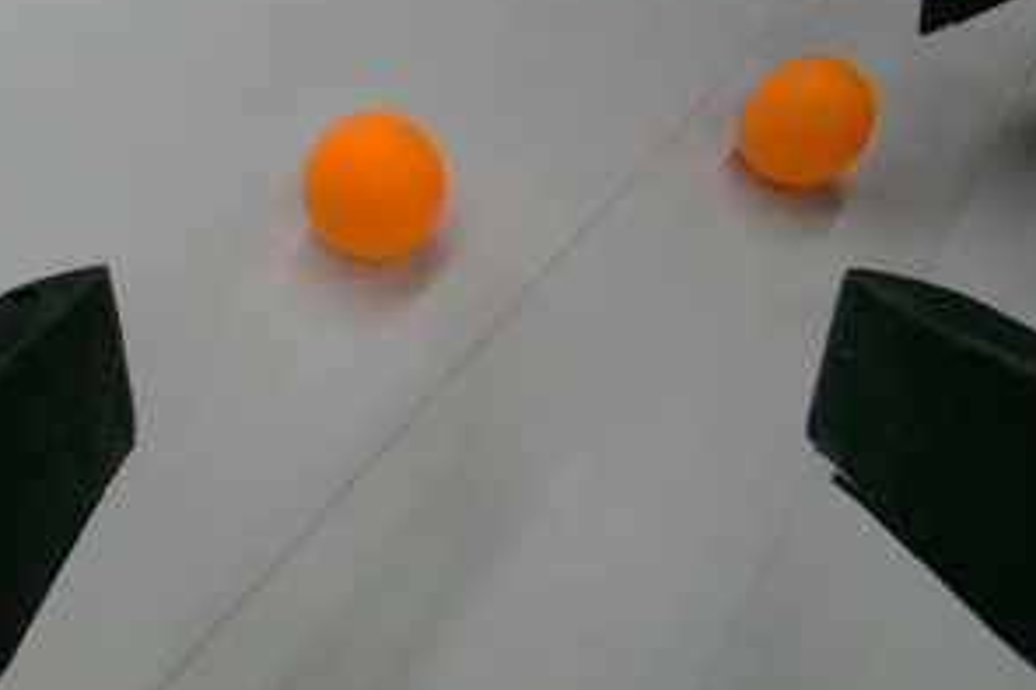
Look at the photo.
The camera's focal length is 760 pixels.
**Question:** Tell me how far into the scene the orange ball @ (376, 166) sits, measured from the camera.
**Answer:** 19.5 cm

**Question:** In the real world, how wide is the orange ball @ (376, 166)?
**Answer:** 3.7 cm

